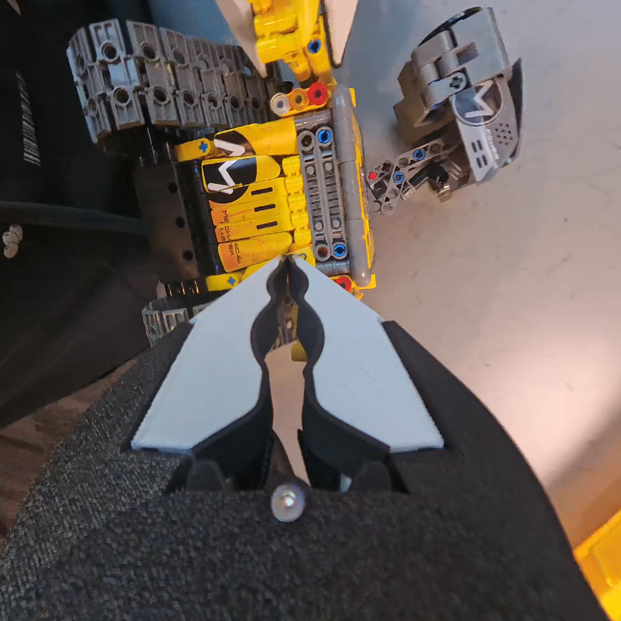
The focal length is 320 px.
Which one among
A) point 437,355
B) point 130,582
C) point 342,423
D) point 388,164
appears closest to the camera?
point 130,582

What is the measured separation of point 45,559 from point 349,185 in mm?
138

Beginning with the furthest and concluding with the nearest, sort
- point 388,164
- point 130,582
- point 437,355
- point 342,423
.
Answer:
point 437,355 → point 388,164 → point 342,423 → point 130,582

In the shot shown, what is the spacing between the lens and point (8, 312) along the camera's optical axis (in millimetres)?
172

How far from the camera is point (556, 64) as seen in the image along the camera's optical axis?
0.186m

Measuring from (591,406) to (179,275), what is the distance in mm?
284

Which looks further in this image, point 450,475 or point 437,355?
point 437,355

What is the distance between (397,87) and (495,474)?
0.739ft

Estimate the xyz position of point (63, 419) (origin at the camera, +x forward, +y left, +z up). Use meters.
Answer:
(1.448, 1.136, -0.495)

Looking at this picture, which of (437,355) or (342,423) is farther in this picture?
(437,355)

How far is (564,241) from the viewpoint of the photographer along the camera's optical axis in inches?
8.39

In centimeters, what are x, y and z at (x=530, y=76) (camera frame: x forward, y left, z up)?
(19.0, -12.8, 13.8)

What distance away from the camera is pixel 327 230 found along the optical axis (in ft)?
0.469

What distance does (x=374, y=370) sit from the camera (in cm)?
8.2

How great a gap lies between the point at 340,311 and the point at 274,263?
0.125 ft

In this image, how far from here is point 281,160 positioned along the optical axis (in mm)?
143

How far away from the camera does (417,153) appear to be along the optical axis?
16.3cm

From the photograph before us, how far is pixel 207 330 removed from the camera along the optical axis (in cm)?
9.1

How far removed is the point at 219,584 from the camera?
4.5 centimetres

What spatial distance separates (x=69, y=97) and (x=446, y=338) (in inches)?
11.68

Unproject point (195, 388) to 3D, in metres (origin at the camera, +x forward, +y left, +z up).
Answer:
(0.075, 0.027, -0.018)

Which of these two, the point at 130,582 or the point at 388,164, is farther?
the point at 388,164

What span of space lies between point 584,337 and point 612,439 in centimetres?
7.8
